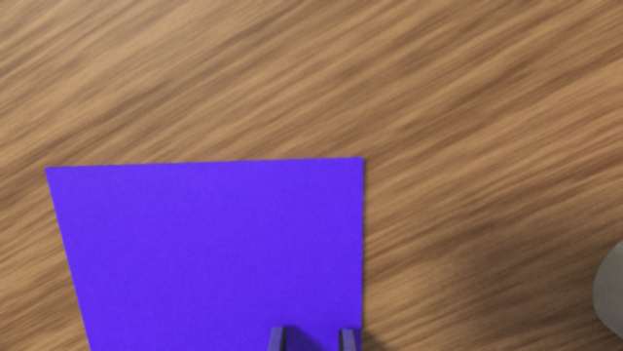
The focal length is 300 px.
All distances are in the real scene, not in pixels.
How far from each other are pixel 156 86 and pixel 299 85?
0.129 ft

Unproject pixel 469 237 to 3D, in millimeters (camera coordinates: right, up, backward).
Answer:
(49, -19, -94)

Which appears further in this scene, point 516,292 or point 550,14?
point 516,292

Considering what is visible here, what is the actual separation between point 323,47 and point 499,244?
0.262 ft

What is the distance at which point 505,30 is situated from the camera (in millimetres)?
80

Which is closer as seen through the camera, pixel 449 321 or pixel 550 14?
pixel 550 14

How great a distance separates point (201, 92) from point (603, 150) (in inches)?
4.56

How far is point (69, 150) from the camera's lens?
0.287ft

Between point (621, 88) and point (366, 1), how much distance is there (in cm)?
7.4

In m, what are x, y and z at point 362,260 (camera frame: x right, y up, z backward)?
(0.016, -0.027, -0.096)

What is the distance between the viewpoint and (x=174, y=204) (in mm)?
89

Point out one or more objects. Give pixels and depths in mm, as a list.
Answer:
- tile [214,253]: 93 mm

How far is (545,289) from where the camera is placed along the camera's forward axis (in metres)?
0.099

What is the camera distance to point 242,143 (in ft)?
0.286

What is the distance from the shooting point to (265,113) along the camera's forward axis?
0.085 m

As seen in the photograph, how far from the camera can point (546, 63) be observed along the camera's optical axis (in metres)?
0.082

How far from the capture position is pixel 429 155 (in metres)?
0.088
